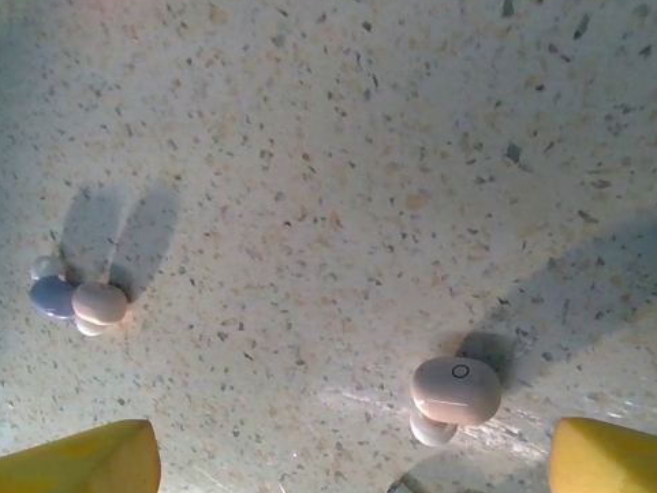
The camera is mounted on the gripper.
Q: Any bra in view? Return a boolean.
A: false
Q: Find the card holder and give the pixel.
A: not visible
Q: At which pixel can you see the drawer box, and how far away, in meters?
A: no drawer box in this image
Q: Where in the image do you see the tabletop, and how far from the camera (in meters)?
A: (357, 120), 0.138 meters
Q: What's the range from the camera to the pinkish earbud at (455, 391), in meters? Just the number.
A: 0.125
Q: Please tell me whether the spot at (40, 108) or the spot at (429, 40) is farther from the camera.
A: spot at (40, 108)
